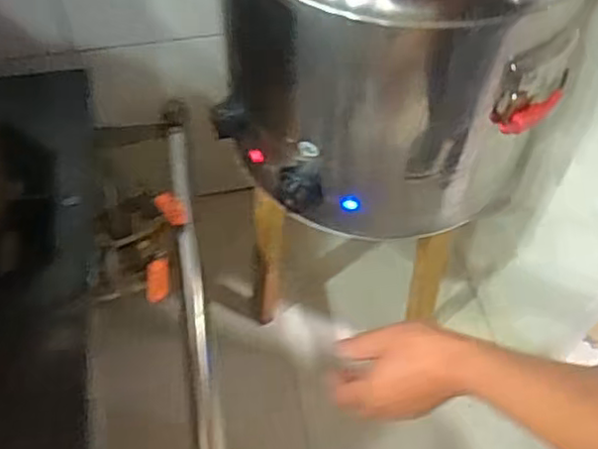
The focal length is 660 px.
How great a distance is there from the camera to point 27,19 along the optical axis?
34.28 inches

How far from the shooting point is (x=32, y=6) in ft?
2.797

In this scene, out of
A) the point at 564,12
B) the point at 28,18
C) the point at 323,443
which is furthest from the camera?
the point at 323,443

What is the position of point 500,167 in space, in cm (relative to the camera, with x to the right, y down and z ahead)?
(21.9, -6.3, 69.9)

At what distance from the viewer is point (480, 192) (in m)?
0.723

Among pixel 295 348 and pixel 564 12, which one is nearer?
pixel 564 12

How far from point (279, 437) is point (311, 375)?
103 mm

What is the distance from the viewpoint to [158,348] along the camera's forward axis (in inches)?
41.53

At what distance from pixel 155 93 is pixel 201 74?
2.87 inches

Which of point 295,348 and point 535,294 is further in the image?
point 295,348

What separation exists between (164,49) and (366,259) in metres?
0.469

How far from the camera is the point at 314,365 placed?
1.094 metres

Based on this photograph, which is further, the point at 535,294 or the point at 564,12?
the point at 535,294

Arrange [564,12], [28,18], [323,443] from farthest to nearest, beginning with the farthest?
[323,443] → [28,18] → [564,12]

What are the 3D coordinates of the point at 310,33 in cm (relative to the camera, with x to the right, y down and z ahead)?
(1.4, -22.2, 74.7)

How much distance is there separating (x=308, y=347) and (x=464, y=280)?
30.3cm

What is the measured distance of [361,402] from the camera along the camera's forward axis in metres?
0.565

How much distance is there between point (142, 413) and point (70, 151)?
41.4 centimetres

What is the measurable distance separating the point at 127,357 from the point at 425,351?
0.632 m

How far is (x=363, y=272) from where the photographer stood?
1.126 meters

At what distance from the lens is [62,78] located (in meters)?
0.888

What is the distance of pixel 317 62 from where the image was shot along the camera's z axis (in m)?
0.772

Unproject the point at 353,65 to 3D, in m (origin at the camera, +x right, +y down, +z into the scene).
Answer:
(0.065, -0.185, 0.752)
